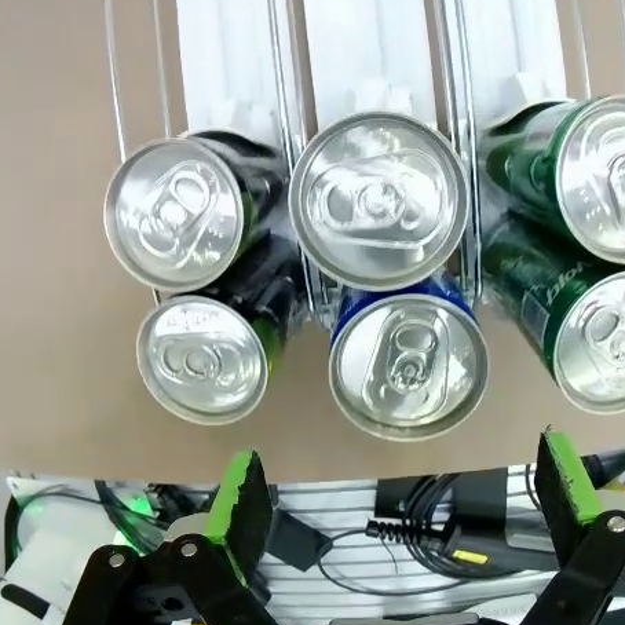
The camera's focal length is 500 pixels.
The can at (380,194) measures 52 millimeters across.
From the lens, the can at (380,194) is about 139 millimeters away.
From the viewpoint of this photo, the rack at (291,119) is 254 millimeters away.
